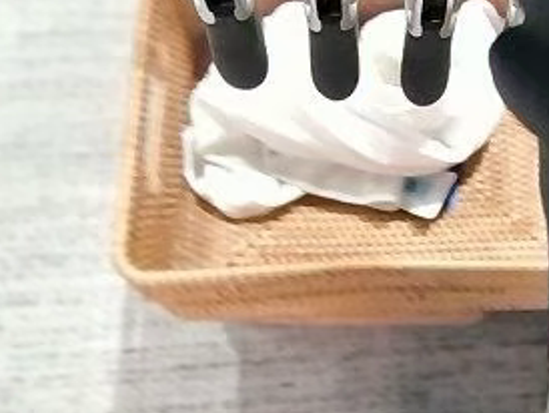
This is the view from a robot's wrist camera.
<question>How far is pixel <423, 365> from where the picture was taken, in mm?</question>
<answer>approx. 587 mm</answer>
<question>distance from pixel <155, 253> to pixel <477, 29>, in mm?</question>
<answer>approx. 318 mm</answer>
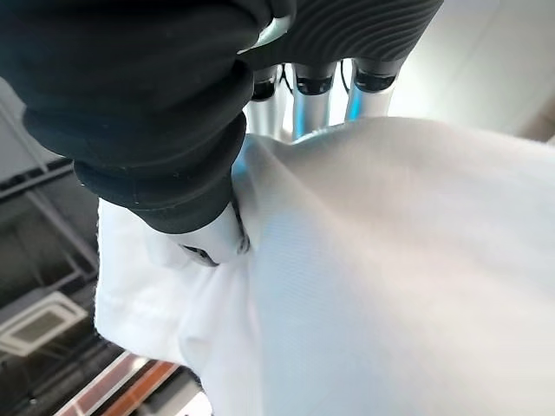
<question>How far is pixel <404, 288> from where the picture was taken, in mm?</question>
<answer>approx. 77 mm</answer>
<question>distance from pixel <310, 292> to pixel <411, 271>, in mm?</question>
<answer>approx. 30 mm</answer>
